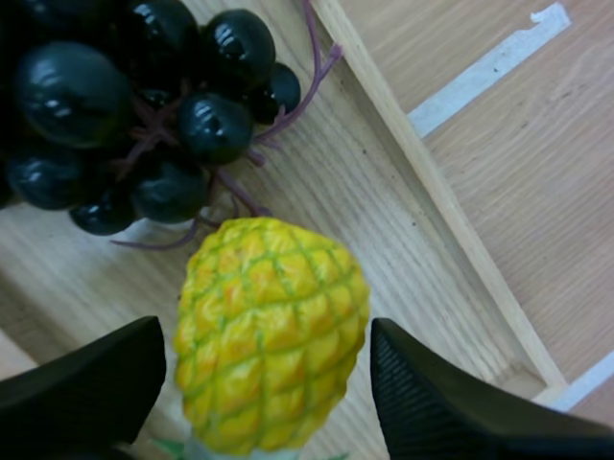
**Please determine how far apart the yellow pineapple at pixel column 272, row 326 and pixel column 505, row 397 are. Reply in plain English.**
Looks like 0.048 m.

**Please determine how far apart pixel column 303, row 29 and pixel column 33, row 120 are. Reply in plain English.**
Looks like 0.095 m.

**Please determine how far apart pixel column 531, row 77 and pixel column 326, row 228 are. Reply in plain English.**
Looks like 0.112 m.

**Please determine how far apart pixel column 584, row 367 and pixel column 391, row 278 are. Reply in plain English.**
Looks like 0.125 m.

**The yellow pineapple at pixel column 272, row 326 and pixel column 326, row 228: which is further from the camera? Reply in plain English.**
Pixel column 326, row 228, it's more distant.

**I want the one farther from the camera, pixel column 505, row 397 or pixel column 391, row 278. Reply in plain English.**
Pixel column 391, row 278 is the farther one.

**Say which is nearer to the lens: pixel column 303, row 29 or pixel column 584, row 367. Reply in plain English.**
Looks like pixel column 303, row 29.

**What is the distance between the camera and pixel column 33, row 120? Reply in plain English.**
Roughly 0.077 m from the viewpoint.

